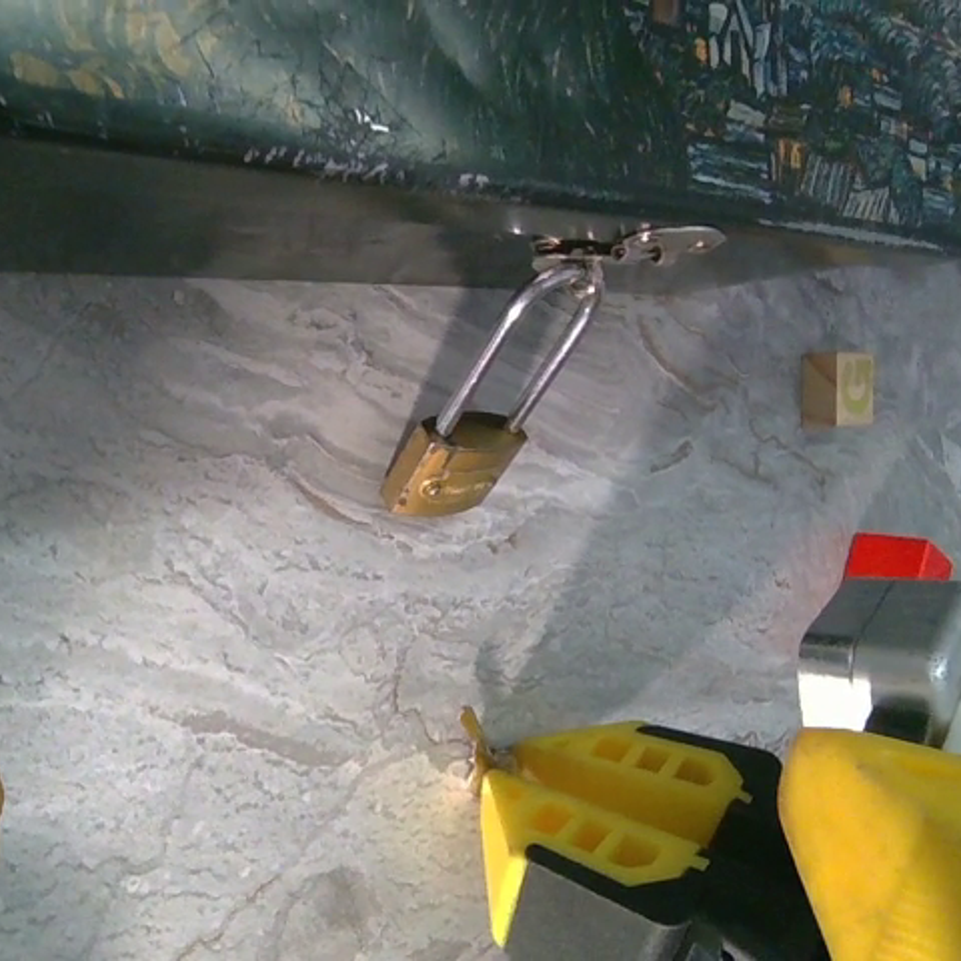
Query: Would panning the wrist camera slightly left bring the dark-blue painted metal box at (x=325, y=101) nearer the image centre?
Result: yes
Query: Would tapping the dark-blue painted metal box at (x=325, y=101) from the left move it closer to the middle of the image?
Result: yes
